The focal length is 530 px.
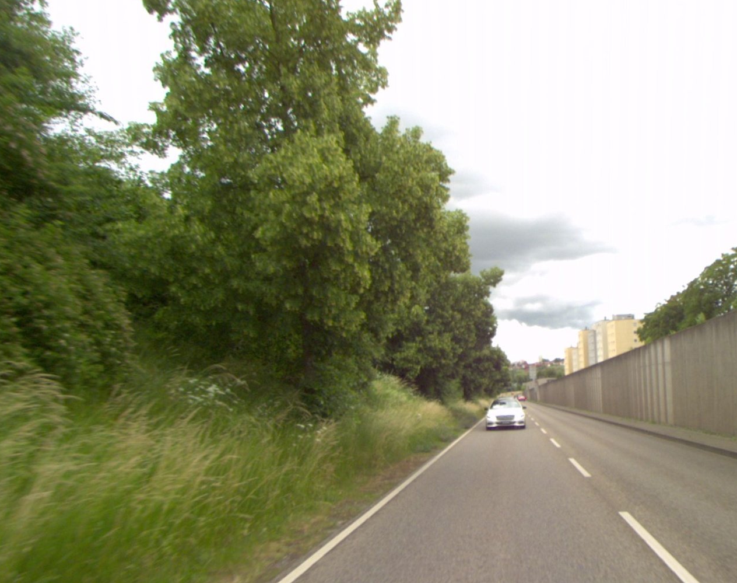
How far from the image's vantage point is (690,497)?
21.8 feet

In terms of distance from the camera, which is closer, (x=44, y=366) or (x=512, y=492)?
(x=44, y=366)

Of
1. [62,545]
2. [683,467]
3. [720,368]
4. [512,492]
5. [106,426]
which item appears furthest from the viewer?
[720,368]

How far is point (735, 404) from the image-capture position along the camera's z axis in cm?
1152

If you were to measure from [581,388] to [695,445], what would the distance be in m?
30.7

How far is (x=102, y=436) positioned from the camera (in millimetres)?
6642

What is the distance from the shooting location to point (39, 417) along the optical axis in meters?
6.17

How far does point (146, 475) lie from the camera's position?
20.5ft

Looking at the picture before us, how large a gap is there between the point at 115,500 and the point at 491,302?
28876 mm

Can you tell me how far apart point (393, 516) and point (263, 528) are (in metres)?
1.78

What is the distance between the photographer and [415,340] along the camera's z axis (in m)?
29.9

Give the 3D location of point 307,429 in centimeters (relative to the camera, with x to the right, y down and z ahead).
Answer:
(-119, 288, 1149)

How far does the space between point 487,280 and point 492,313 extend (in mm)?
2521

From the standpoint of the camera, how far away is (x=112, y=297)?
1059cm

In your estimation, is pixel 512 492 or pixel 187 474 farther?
pixel 512 492

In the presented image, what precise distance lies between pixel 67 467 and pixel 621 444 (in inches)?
553

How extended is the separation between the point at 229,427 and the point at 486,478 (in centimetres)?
477

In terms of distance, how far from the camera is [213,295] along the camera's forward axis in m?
10.9

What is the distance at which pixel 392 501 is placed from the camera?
28.1ft

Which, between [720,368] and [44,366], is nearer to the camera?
[44,366]

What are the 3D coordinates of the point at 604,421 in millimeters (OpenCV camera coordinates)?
(12120, 6429, 24937)

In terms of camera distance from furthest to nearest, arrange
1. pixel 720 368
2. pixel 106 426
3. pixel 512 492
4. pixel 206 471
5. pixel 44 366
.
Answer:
pixel 720 368 → pixel 512 492 → pixel 44 366 → pixel 106 426 → pixel 206 471

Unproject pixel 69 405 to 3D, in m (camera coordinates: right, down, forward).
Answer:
(-3.50, 1.49, 7.60)
